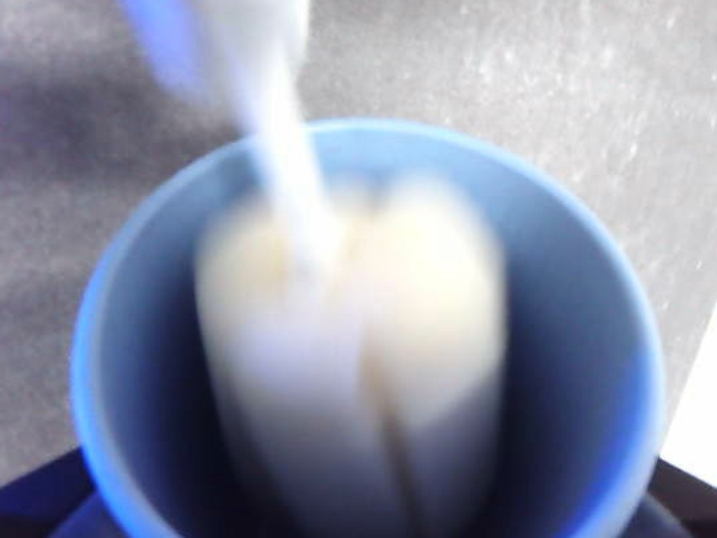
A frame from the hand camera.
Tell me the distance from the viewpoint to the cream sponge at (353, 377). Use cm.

Roughly 8.7 cm from the viewpoint.

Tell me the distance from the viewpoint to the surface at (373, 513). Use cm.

Roughly 8.9 cm from the viewpoint.

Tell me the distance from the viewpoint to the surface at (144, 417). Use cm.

Roughly 8.3 cm from the viewpoint.

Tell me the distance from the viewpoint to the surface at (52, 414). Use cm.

Roughly 15.9 cm from the viewpoint.

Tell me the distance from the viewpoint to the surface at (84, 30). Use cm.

Roughly 13.3 cm from the viewpoint.

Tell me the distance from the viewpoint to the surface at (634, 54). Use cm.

Roughly 32.9 cm from the viewpoint.

